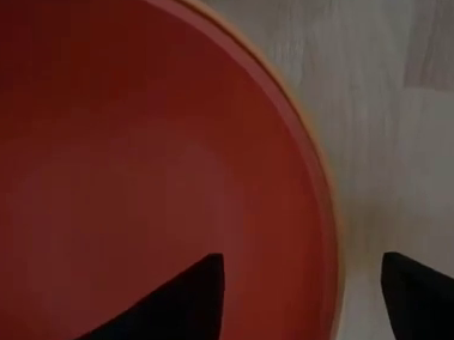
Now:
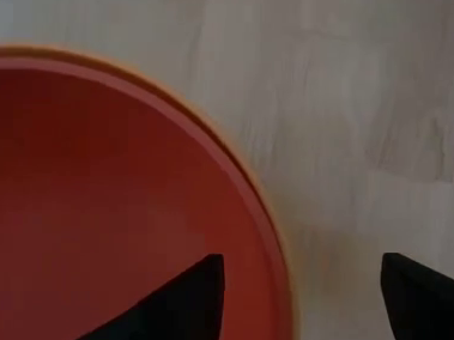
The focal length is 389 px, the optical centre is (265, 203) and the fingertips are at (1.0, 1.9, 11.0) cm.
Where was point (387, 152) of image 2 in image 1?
[429, 65]
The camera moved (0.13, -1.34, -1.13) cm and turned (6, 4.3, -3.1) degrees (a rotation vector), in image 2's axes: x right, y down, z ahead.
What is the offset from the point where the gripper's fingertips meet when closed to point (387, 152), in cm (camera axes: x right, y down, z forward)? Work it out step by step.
Match in image 1: (429, 65)
Lens distortion: small
Without the rotation = (429, 65) rotated by (-6, -4.3, 3.1) degrees = (397, 120)
Disparity in y = 120 - 152 = -32 px
Pixels from centre = 120 - 203 = -83 px
Depth = (focal length · move down - pixels from centre · move ahead) / disparity = (389 · (-1.34) - (-83) · (-1.13)) / (-32) = (-521.26 - 93.79) / (-32) = -615.05 / (-32) = 19.2 cm
Right of the camera = (x - centre x) · depth / focal length = (387 - 265) · 19.2 / 389 = 6.0 cm
Down from the camera = (y - centre y) · depth / focal length = (152 - 203) · 19.2 / 389 = -2.5 cm
Offset = (right, down, depth) - fingertips = (6.0, -2.5, 19.2) - (1.0, 1.9, 11.0) = (5.0, -4.4, 8.2) cm
Is that point where the fingertips would close? no
